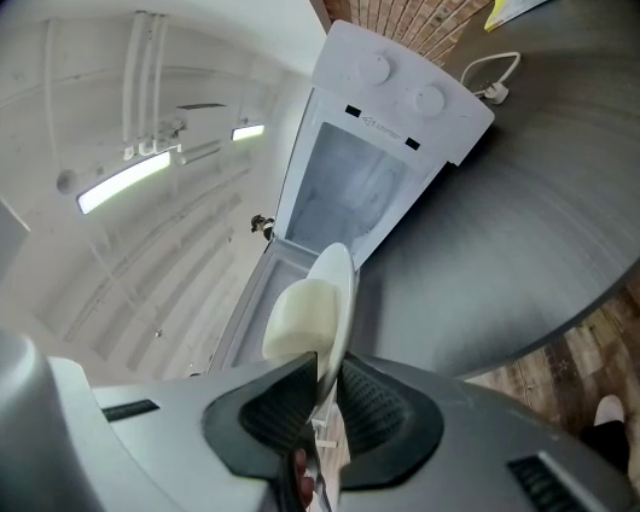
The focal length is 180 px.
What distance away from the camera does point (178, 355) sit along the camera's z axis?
4.153 metres

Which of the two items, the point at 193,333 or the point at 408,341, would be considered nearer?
the point at 408,341

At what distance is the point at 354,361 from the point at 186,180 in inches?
160.68

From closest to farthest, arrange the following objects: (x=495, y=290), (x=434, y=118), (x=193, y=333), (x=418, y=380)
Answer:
(x=418, y=380)
(x=495, y=290)
(x=434, y=118)
(x=193, y=333)

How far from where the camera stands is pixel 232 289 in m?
5.914

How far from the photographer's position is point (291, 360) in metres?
0.087

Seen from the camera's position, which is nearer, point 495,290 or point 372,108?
point 495,290

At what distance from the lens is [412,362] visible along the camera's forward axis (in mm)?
190

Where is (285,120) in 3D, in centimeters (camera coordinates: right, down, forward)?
(-90.7, -349.7, 405.9)

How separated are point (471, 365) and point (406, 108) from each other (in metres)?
0.304

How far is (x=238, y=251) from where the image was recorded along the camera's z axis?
5816 mm

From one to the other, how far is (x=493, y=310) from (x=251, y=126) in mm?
4439

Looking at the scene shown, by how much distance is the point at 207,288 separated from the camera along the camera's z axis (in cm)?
504.8

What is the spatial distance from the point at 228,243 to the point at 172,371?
4.277m

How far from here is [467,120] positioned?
167 mm

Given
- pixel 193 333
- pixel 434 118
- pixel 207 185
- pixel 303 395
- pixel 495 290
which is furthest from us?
pixel 193 333

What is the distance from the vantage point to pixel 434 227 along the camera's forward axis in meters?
0.258

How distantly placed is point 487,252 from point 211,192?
188.86 inches

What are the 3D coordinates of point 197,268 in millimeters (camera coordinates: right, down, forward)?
(-3337, 327, 4449)

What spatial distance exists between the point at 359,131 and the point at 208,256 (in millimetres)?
5612

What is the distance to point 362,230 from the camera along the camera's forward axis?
45.9 centimetres

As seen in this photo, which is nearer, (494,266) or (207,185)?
(494,266)

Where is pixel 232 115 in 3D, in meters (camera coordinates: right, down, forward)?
(-1.602, -2.553, 2.678)
